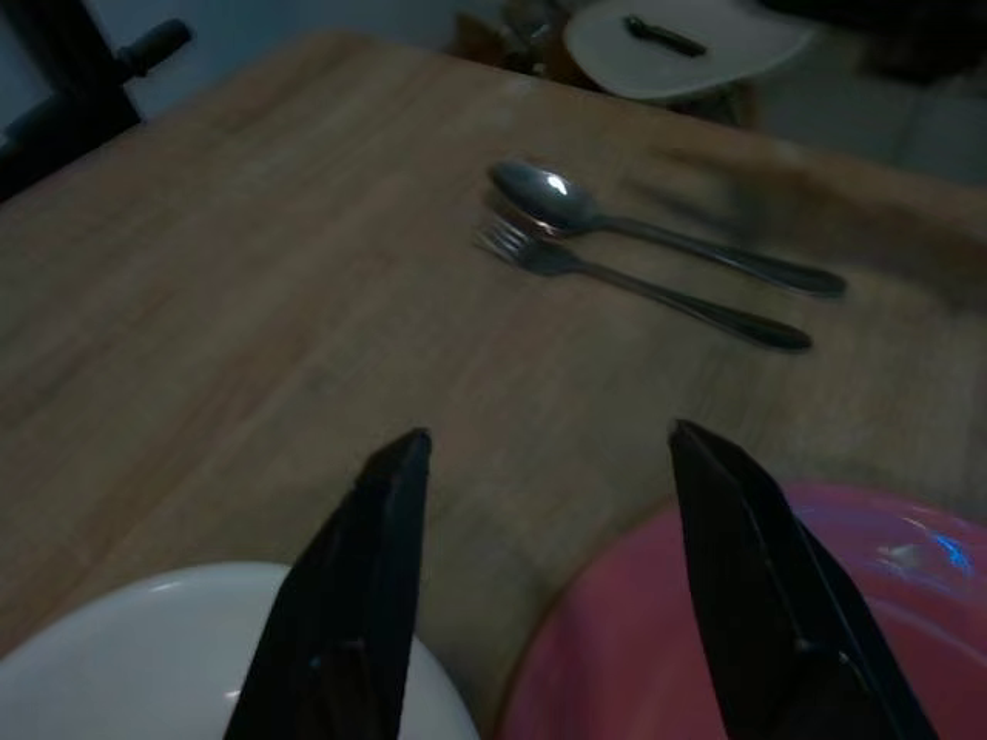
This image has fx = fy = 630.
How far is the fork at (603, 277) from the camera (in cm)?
30.8
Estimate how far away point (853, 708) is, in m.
0.062
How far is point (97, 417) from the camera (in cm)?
29.1
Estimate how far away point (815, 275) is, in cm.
29.5
